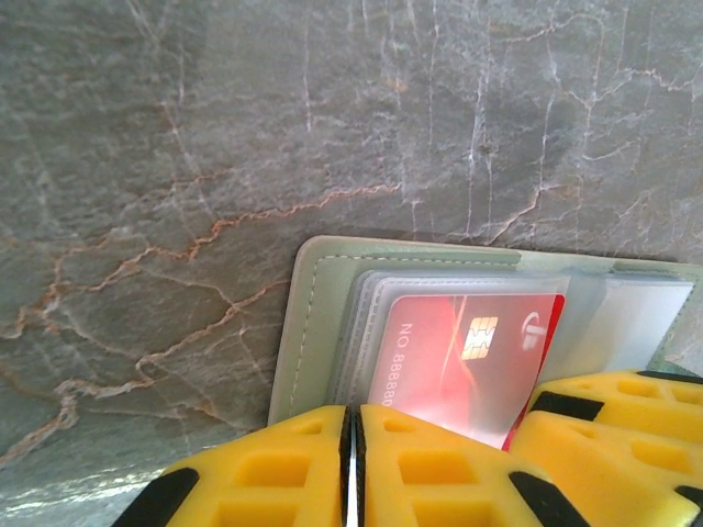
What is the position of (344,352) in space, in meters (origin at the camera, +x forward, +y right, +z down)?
(0.088, 0.000, 0.018)

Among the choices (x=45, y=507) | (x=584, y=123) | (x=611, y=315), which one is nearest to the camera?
(x=45, y=507)

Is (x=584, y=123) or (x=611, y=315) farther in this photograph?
(x=611, y=315)

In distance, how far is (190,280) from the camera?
73mm

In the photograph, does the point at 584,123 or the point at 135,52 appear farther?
the point at 584,123

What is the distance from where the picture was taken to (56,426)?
0.072 metres

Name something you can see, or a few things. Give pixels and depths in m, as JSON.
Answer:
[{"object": "red card", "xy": [441, 350], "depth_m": 0.096}, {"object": "card holder", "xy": [313, 318], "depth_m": 0.085}]

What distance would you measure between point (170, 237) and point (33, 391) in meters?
0.033

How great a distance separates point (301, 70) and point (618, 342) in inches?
5.08

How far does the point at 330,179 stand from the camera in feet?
0.255

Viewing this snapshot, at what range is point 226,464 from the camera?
0.065 meters

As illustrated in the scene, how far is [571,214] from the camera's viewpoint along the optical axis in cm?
11.5

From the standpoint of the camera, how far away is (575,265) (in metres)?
0.122

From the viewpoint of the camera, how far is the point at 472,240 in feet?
0.332

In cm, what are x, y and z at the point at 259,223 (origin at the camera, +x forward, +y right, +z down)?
(7.5, -1.5, -0.7)

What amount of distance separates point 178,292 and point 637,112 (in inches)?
4.69

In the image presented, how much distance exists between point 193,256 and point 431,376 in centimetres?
5.8

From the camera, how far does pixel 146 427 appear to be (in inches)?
3.17
